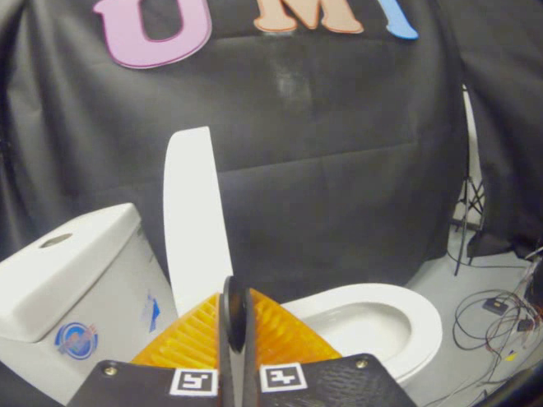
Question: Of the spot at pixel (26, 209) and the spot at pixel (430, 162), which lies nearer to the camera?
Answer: Looks like the spot at pixel (26, 209).

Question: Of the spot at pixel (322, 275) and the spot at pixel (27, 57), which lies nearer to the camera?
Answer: Looks like the spot at pixel (27, 57).

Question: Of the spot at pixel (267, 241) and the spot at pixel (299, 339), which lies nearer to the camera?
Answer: Looks like the spot at pixel (299, 339).

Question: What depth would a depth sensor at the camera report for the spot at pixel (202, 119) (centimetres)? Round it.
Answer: It's 60 cm away.

